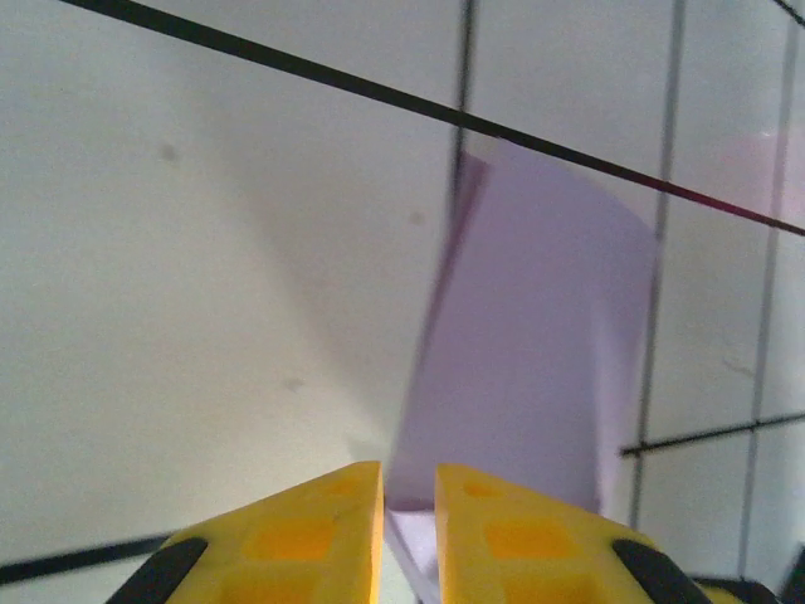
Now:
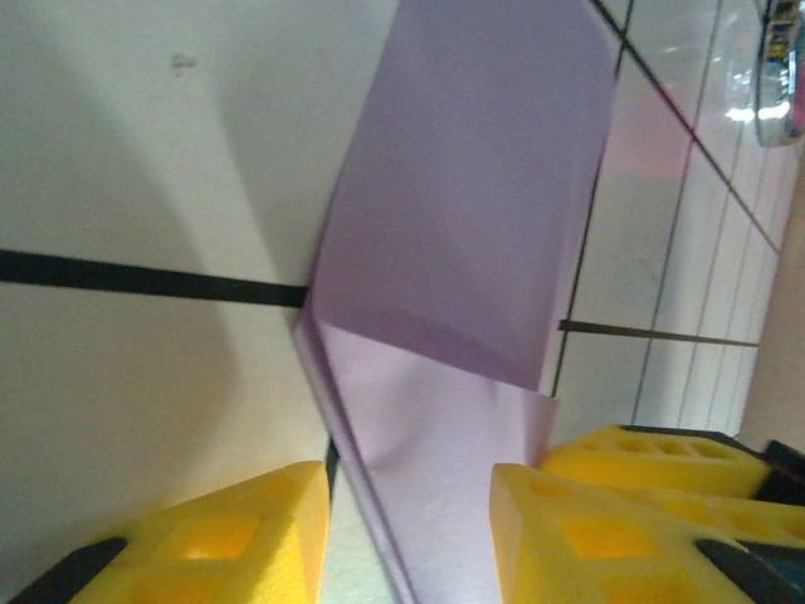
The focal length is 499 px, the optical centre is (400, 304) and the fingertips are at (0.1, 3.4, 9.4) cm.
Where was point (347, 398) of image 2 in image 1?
[424, 569]
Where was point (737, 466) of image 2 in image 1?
out of view
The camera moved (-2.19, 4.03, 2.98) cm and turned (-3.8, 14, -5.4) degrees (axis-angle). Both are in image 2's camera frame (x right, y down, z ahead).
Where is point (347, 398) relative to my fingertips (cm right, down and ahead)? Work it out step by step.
Match in image 1: (424, 569)
Lens distortion: small
Corrected for the turn = (424, 569) rotated by (3.8, -14, 5.4) degrees = (279, 529)
Parallax in y = 529 − 398 = 131 px
Pixels from centre = 529 − 304 = 225 px
Depth = (focal length × move down − pixels from centre × move ahead) / parallax = (499 × 4.03 − 225 × 2.98) / 131 = (2010.97 − 670.5) / 131 = 1340.47 / 131 = 10.2 cm
Right of the camera = (x − centre x) × depth / focal length = (347 − 400) × 10.2 / 499 = -1.1 cm
Down from the camera = (y − centre y) × depth / focal length = (398 − 304) × 10.2 / 499 = 1.9 cm
Offset = (right, down, depth) − fingertips = (-1.1, 1.9, 10.2) − (0.1, 3.4, 9.4) = (-1.2, -1.5, 0.8) cm
If I closed now, would that point be between the fingertips? maybe
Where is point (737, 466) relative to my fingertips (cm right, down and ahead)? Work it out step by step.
Match in image 1: out of view, so can't triangulate
Depth by eye ≈ 13.9 cm
Right of the camera = (x − centre x) × depth / focal length = (737 − 400) × 13.9 / 499 = 9.4 cm
Down from the camera = (y − centre y) × depth / focal length = (466 − 304) × 13.9 / 499 = 4.5 cm
Offset = (right, down, depth) − fingertips = (9.4, 4.5, 13.9) − (0.1, 3.4, 9.4) = (9.3, 1.1, 4.5) cm
If I closed now, would that point be between the fingertips? no
